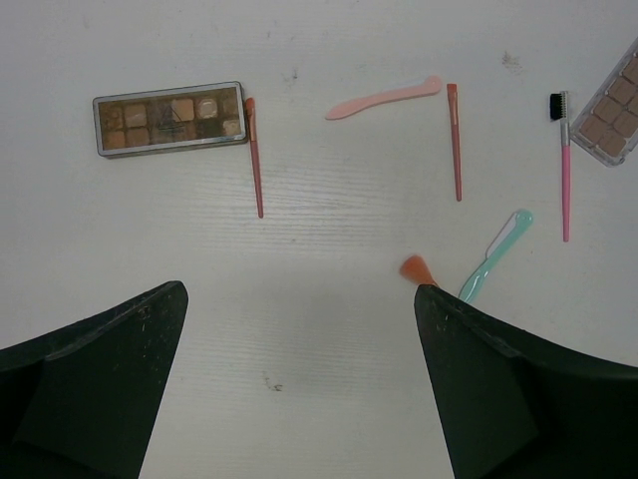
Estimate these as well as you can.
how big is the brown palette located at <193, 117> lengthwise
Measure in centimetres. Digits only.
=> 12.8
need distance the orange brush located at <415, 269> to the brown palette located at <193, 117>
Measure in centimetres. Digits only.
=> 23.2
The brown palette located at <193, 117> less wide than 4 centimeters? Reply YES or NO.
=> NO.
